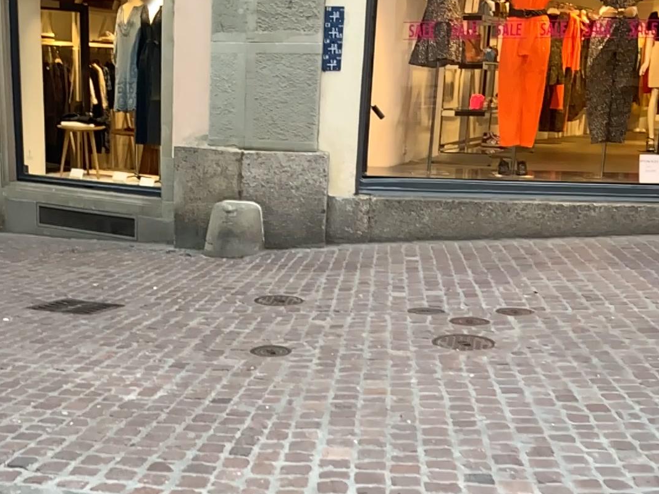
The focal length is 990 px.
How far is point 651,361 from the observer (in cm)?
457

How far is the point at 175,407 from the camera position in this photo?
387cm

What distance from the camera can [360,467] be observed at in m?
3.25

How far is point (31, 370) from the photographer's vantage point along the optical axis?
14.4 ft

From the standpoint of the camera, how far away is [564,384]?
4.22 m

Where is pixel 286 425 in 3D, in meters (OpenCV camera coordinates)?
(-0.16, 0.67, 3.66)

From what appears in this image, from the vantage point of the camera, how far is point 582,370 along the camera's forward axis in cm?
443

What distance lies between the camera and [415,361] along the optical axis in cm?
460

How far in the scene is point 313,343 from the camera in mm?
4940

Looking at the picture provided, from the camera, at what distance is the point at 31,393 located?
402 centimetres
